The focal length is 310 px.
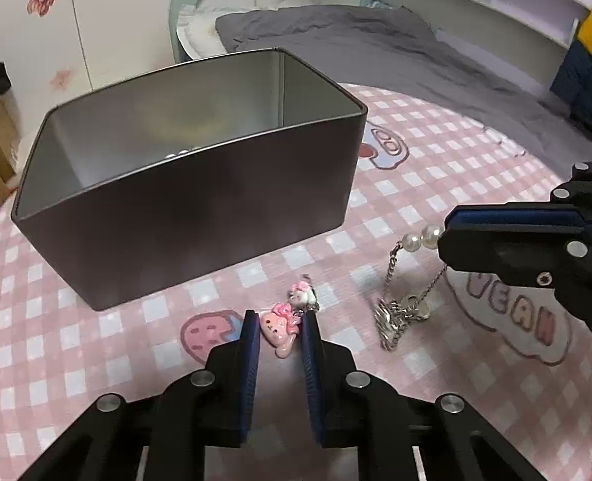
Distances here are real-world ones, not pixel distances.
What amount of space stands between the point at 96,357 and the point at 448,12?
5.957 feet

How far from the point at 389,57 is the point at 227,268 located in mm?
1030

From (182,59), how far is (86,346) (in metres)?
1.274

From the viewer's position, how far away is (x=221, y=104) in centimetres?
17.4

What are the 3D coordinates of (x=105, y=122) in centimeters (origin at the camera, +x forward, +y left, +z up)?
(14.3, 10.7, 6.8)

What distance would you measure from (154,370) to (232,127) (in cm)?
15.2

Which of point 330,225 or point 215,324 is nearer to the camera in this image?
point 215,324

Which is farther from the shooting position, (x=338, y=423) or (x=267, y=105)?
(x=267, y=105)

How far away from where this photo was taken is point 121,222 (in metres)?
0.096

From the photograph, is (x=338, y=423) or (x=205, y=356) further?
(x=205, y=356)

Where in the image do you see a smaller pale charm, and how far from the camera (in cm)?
[303,296], 13.3 cm

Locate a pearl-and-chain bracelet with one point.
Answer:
[404,285]

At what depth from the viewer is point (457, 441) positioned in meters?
0.051

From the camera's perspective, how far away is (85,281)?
107mm

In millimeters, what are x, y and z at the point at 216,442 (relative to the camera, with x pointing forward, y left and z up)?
(62, 19, -49)

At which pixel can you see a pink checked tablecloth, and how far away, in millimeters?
(88, 366), 106 millimeters

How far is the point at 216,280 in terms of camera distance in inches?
5.49

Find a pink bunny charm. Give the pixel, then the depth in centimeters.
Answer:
(279, 331), 12.1 centimeters

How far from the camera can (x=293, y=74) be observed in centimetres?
15.8

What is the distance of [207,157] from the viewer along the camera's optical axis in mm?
95

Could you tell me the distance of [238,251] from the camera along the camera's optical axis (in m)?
0.139
